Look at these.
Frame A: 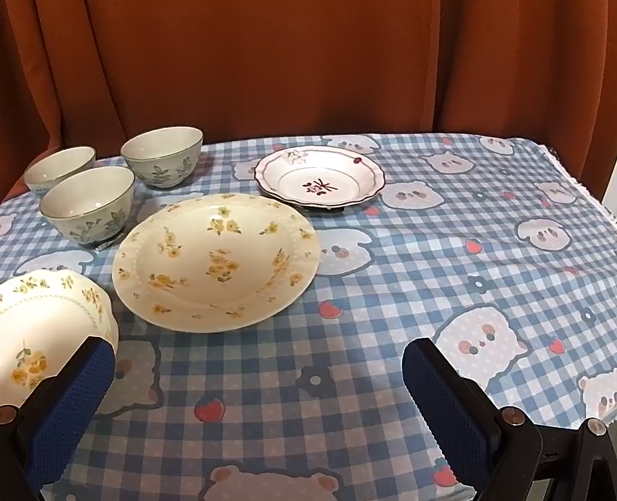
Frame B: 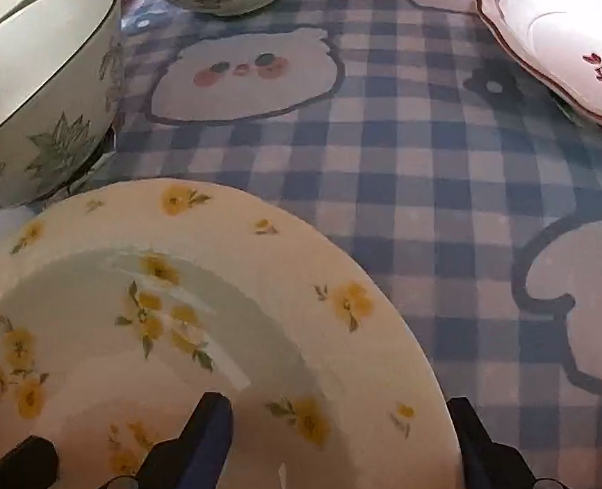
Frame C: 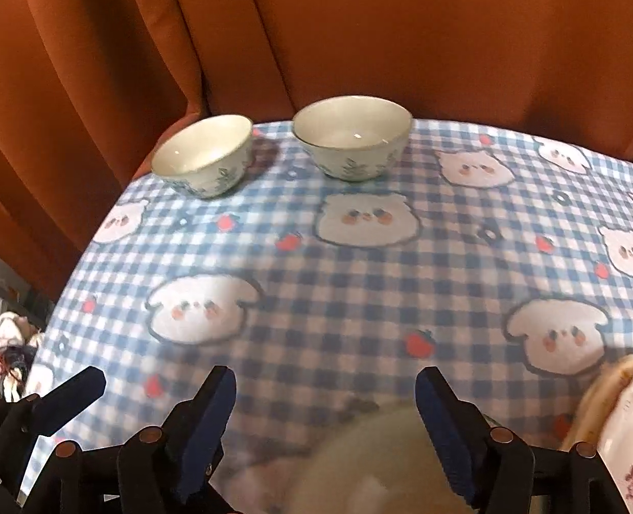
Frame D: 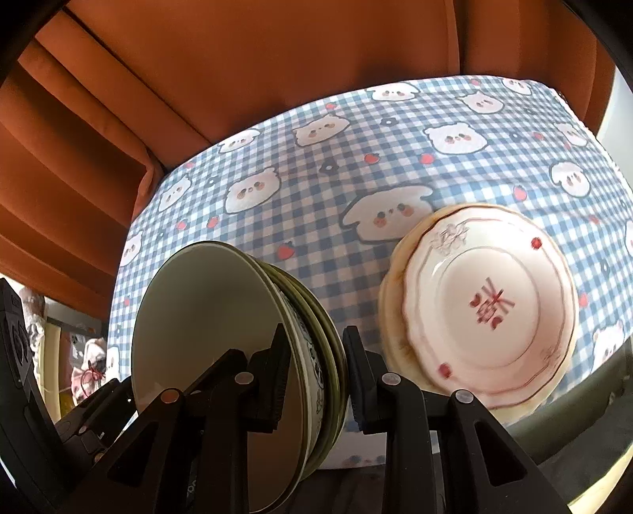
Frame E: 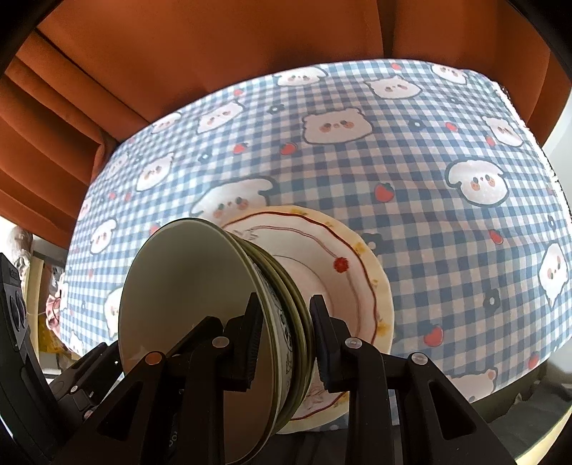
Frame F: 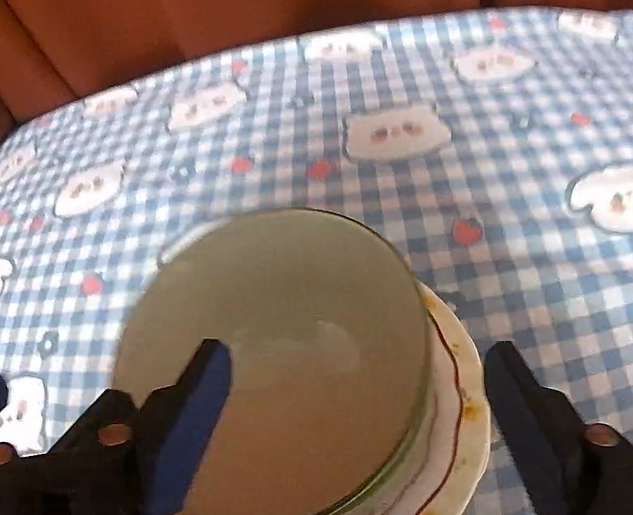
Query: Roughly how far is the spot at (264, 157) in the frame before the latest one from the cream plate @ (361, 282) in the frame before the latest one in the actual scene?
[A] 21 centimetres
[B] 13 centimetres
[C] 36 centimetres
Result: [A]
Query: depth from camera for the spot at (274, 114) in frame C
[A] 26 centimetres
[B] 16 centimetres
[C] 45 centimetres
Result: [C]
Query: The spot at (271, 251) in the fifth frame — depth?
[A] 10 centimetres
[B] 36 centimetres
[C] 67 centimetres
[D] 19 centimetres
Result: [D]
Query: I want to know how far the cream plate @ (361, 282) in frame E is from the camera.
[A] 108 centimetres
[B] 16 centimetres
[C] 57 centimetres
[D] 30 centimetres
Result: [B]
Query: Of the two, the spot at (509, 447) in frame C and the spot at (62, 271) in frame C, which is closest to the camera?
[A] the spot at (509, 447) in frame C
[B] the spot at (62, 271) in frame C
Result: [A]
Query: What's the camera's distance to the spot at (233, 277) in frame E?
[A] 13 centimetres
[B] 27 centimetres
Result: [A]
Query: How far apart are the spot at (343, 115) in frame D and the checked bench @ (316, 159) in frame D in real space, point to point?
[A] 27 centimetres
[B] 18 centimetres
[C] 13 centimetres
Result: [C]
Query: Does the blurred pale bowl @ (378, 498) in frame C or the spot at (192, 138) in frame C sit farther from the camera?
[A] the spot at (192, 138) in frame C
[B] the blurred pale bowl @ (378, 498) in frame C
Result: [A]
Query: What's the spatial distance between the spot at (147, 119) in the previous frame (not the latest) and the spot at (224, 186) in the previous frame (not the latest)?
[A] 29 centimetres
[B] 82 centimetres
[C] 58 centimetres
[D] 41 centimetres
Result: [D]
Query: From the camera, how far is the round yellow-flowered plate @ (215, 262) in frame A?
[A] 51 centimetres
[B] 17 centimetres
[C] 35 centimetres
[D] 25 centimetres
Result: [C]
